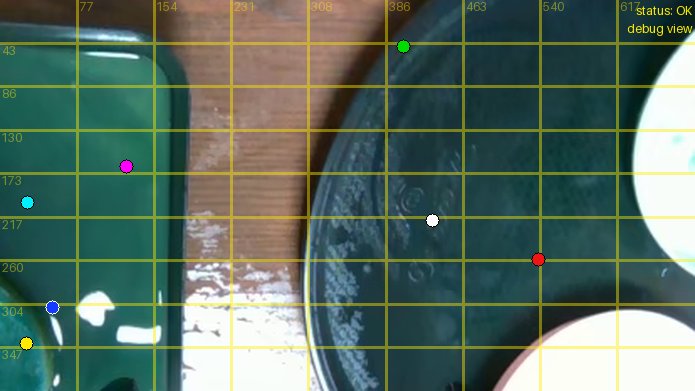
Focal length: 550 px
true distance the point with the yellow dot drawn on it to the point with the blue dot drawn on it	1.0 inches
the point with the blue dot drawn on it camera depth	10.0 inches
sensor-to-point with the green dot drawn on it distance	10.9 inches
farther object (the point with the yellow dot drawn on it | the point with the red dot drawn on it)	the point with the red dot drawn on it
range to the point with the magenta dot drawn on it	9.9 inches
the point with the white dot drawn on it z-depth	12.2 inches
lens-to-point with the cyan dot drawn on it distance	9.5 inches
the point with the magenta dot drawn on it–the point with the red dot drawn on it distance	9.5 inches
